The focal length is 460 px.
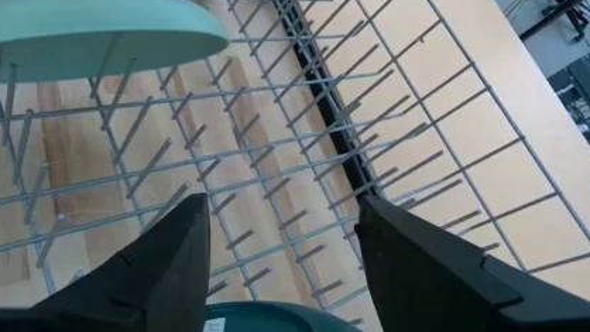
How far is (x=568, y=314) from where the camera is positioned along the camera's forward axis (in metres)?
0.06

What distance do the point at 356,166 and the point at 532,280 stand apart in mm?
500

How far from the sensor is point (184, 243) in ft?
0.26

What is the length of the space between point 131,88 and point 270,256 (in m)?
0.22

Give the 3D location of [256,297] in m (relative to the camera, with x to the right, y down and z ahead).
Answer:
(-0.035, 0.113, 0.402)

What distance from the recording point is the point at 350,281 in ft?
1.62

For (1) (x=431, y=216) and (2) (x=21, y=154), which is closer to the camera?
(2) (x=21, y=154)

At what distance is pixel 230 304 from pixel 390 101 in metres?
0.48

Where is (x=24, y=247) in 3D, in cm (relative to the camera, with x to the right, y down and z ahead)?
(-20.4, 6.2, 32.8)

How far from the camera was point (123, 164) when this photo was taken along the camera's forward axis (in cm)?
40.6

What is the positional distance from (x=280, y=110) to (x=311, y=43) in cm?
12.7

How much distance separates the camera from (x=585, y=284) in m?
0.78

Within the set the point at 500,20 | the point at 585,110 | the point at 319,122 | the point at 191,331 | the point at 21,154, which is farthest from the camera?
the point at 585,110

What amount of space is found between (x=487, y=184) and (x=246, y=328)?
0.59 m

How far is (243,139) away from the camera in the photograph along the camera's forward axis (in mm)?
497

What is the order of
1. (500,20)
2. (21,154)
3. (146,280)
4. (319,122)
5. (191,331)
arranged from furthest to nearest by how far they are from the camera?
(500,20)
(319,122)
(21,154)
(191,331)
(146,280)

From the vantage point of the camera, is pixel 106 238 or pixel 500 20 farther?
pixel 500 20

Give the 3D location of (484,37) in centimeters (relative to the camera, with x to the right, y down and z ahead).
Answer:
(41.3, -28.3, 103.9)

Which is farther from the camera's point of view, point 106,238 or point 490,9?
point 490,9

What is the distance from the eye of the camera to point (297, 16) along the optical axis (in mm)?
661

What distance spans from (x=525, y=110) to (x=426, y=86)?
30.4 cm

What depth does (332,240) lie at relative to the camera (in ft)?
1.66

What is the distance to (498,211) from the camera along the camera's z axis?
729mm
